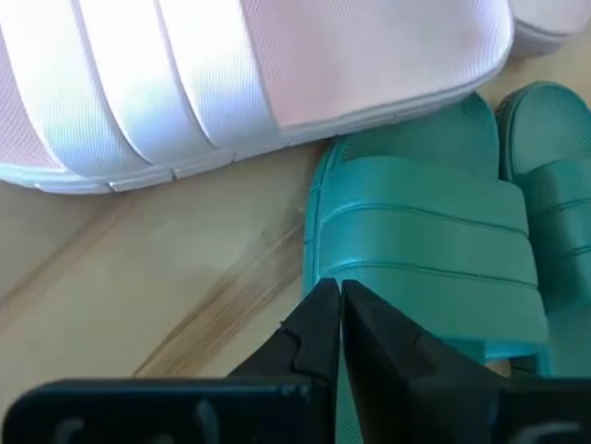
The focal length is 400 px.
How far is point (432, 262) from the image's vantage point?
15.9 centimetres

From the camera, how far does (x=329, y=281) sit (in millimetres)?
103

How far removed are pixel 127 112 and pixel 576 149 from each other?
259 millimetres

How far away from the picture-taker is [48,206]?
0.525 ft

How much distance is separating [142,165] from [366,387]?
0.351ft

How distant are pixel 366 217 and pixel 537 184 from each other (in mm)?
121

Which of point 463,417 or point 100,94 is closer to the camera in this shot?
point 463,417

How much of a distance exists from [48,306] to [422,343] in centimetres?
14.9

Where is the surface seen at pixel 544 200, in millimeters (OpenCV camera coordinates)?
(133, -12, 209)

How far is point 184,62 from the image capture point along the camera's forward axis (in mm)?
125

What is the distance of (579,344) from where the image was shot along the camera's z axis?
22.2 centimetres

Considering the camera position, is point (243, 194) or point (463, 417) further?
point (243, 194)

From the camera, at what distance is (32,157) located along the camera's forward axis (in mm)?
133

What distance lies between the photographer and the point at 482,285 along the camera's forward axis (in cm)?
16.4

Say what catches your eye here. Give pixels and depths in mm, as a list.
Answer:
- pink slide (214, 74): 128 mm
- green slide (424, 234): 161 mm

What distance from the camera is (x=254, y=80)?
0.432 ft

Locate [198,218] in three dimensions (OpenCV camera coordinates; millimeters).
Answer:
(-43, -1, 179)

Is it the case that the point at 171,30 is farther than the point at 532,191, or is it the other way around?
the point at 532,191
